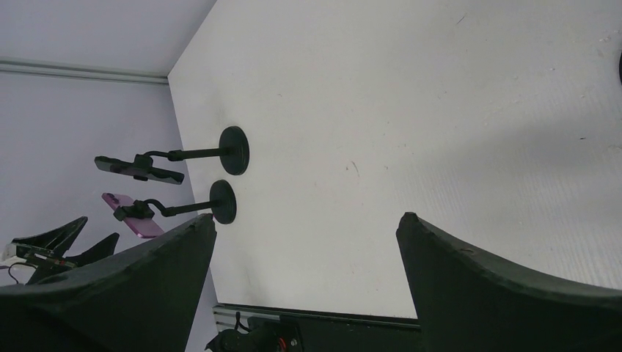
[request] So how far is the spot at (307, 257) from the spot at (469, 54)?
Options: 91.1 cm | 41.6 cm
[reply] 41.6 cm
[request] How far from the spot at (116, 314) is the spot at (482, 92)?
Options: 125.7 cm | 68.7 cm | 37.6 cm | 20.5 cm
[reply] 37.6 cm
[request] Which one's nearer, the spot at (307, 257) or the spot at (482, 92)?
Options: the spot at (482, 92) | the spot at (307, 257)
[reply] the spot at (482, 92)
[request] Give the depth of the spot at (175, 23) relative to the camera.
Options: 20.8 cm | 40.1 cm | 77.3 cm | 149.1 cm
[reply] 77.3 cm
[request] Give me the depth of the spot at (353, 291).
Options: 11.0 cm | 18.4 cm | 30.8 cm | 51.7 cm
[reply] 51.7 cm
